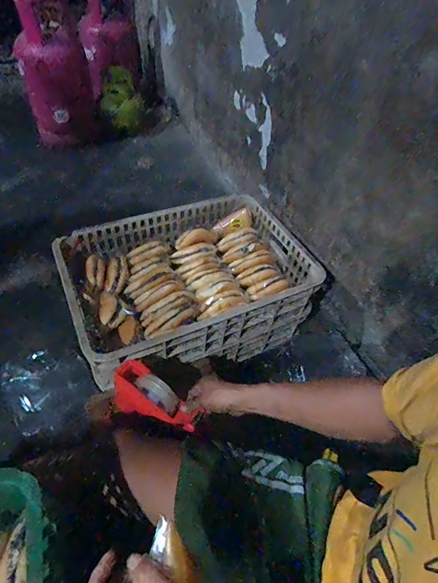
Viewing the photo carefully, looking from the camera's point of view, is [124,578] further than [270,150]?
No

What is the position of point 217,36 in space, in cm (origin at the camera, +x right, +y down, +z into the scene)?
(-0.4, -94.8, 127.8)

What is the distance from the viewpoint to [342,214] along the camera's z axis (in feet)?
3.386

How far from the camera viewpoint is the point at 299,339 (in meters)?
1.015

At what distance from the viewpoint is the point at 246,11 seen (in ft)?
3.525

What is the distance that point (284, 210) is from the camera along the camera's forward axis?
4.304ft

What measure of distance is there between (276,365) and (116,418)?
1.520 ft

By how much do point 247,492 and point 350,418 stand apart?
0.189 meters

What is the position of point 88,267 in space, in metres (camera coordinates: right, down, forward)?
(-0.337, -0.062, 0.890)

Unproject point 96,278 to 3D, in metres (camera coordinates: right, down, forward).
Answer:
(-0.320, -0.034, 0.896)

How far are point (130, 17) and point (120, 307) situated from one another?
69.74 inches

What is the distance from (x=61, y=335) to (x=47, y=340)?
38 mm

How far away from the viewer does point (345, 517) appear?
1.432ft

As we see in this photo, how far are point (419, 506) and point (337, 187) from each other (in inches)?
34.07

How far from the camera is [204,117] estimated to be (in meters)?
1.549

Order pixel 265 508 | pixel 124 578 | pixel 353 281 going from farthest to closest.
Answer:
pixel 353 281
pixel 265 508
pixel 124 578

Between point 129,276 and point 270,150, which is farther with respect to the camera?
point 270,150

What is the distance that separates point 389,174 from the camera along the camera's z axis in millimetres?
813

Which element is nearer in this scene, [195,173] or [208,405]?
[208,405]

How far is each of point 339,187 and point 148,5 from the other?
154.0 centimetres

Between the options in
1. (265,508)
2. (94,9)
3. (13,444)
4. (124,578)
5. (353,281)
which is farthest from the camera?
(94,9)

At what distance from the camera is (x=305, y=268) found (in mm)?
941

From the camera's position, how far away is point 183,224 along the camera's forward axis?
3.486ft
